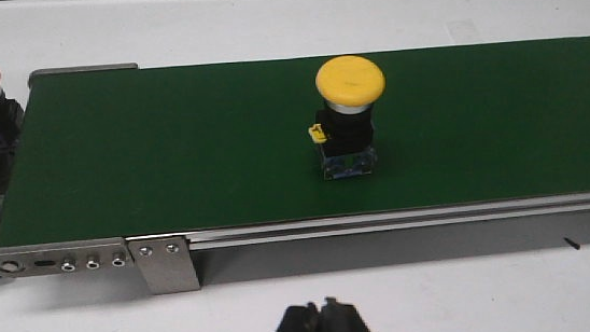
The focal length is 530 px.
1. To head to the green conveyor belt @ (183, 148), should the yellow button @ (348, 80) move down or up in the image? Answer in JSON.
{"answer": "down"}
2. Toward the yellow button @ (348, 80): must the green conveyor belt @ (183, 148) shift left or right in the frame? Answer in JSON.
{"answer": "right"}
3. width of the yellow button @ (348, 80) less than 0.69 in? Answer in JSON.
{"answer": false}
